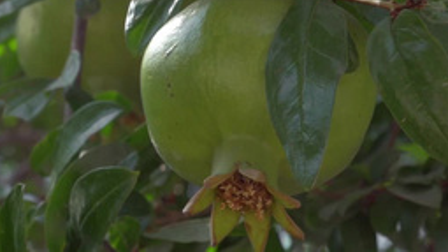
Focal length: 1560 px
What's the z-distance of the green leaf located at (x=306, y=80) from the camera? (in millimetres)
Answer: The camera sees the green leaf located at (x=306, y=80) at a depth of 513 mm.
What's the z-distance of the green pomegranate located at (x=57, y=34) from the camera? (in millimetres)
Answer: The camera sees the green pomegranate located at (x=57, y=34) at a depth of 706 mm.
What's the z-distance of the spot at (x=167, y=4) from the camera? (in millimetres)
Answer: The camera sees the spot at (x=167, y=4) at a depth of 594 mm.
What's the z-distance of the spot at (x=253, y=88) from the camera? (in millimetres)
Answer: The camera sees the spot at (x=253, y=88) at a depth of 526 mm.
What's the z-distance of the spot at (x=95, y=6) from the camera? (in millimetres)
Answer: The camera sees the spot at (x=95, y=6) at a depth of 674 mm.
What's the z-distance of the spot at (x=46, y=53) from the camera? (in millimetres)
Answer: The camera sees the spot at (x=46, y=53) at a depth of 709 mm.
